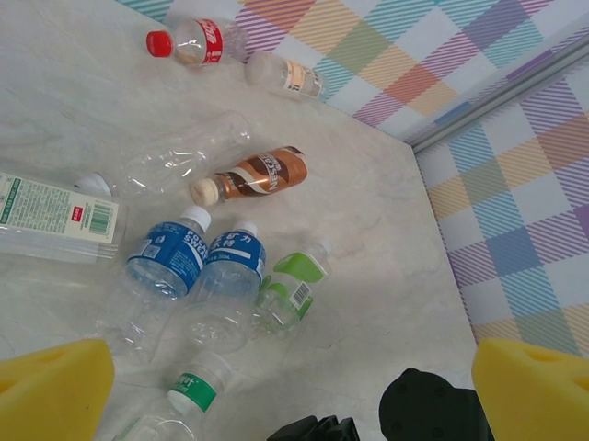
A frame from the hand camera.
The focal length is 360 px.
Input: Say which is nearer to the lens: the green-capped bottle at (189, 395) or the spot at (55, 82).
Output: The green-capped bottle at (189, 395)
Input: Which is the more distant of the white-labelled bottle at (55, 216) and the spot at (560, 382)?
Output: The white-labelled bottle at (55, 216)
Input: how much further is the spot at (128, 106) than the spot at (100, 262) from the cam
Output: About 3.4 inches
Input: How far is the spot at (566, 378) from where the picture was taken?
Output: About 2.7 inches
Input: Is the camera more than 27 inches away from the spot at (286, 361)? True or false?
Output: False
